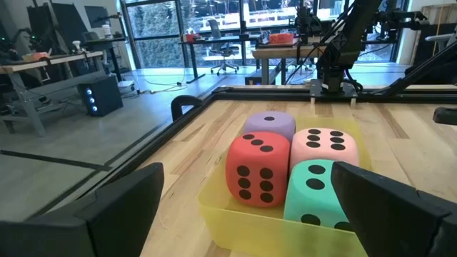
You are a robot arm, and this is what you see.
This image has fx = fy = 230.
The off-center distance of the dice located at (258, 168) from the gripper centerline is 23 mm to the right.
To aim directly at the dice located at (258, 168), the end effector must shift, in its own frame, down.
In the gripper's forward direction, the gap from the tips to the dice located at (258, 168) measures 153 mm.
